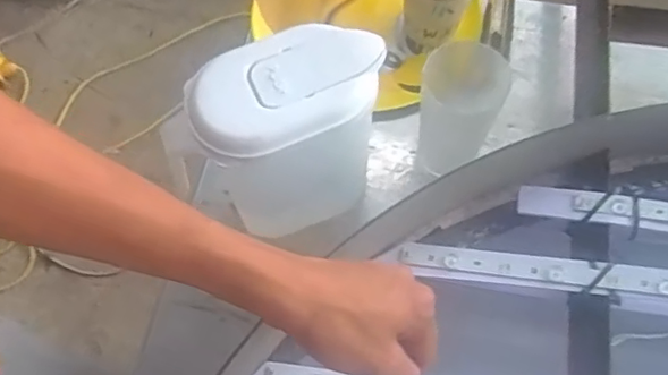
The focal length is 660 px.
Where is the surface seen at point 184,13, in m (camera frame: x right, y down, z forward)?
(-0.410, -0.478, 1.816)

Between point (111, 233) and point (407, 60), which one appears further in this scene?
point (407, 60)

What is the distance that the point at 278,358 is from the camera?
1.590 ft

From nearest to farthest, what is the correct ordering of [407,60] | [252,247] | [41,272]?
[252,247]
[407,60]
[41,272]

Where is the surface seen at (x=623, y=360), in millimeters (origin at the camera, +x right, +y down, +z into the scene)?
(243, 146, 559)

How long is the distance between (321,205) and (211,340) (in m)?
0.174

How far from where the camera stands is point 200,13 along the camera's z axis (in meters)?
1.838

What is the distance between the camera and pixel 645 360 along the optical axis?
1.852 ft

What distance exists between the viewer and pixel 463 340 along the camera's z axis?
574 mm

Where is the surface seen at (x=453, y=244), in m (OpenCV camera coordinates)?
(0.093, 0.044, 0.521)

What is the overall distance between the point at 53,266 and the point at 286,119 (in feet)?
3.744

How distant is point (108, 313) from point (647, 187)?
113.6 centimetres

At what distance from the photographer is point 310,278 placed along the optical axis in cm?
36.2

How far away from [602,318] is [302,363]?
22.3cm

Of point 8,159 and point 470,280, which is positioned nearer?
point 8,159

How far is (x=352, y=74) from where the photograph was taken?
480 mm

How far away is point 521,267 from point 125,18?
5.098ft

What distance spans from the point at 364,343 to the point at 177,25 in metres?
1.589

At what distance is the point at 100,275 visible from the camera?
1.430 m

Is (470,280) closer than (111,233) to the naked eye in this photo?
No

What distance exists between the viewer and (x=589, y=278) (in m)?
0.493

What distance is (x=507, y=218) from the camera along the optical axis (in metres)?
0.549

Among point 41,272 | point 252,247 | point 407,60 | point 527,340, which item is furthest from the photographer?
point 41,272
